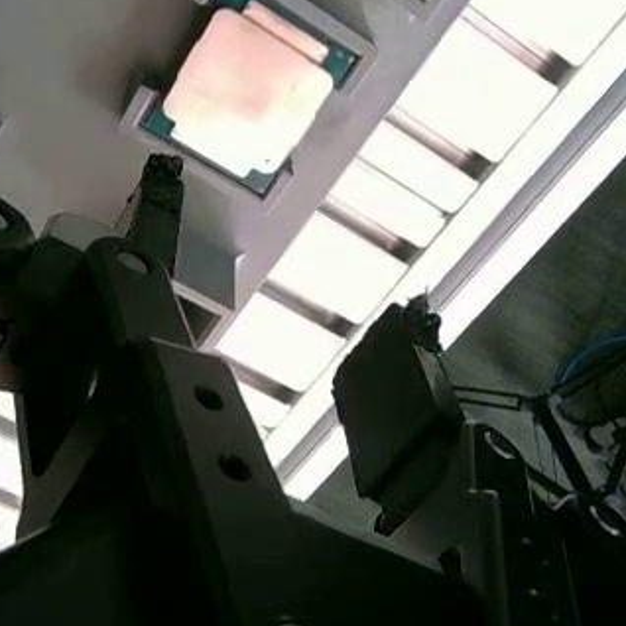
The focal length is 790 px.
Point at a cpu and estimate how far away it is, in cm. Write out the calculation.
Position in the image: (245, 85)
Edge pixels: (203, 159), (291, 24)
Size in pixels = sqrt((291 - 203)^2 + (159 - 24)^2) = 161 px
Physical size ≈ 4.9 cm
Depth = focal length * physical size / size in pixels = 790 * 4.9 / 161 = 24.0 cm
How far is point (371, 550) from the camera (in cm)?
8.8
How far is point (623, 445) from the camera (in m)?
1.06
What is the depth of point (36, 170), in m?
0.27
